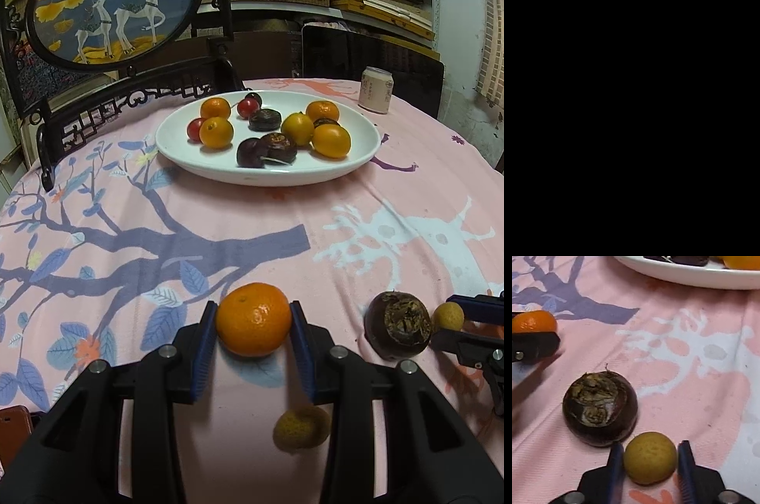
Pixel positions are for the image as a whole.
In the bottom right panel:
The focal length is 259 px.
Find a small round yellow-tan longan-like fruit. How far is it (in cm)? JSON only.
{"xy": [650, 457], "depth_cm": 11.2}
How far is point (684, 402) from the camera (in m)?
0.151
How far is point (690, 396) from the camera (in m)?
0.153
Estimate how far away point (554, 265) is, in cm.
28.9
